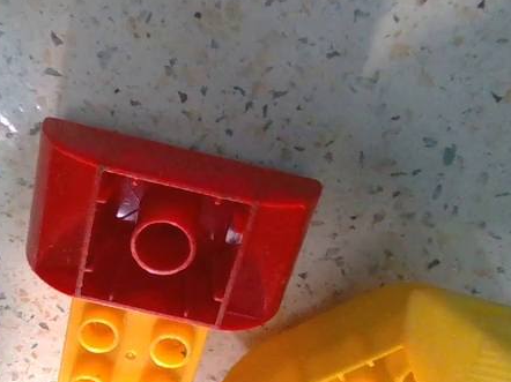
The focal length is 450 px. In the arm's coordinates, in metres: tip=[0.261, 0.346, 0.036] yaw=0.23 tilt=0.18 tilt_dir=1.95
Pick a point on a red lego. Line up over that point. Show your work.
Red lego: at (147, 226)
Where the gripper would land: (195, 306)
Offset right in the image: about -0.009 m
Offset up in the image: about 0.017 m
Image right, in the arm's axes = (cos(yaw), sin(yaw)) = (cos(0.23), sin(0.23)) = (0.974, 0.228)
Image up, in the arm's axes = (-sin(yaw), cos(yaw)) = (-0.228, 0.974)
Move = offset right * image right + offset up * image up = -0.009 * (0.974, 0.228) + 0.017 * (-0.228, 0.974) = (-0.013, 0.015) m
Target = tip + move = (0.261, 0.346) + (-0.013, 0.015) = (0.248, 0.361) m
Length of the move = sqrt((-0.013)^2 + 0.015^2) = 0.01985 m
Lined up before moving (within 0.02 m)? 0.01985 < 0.02, so yes
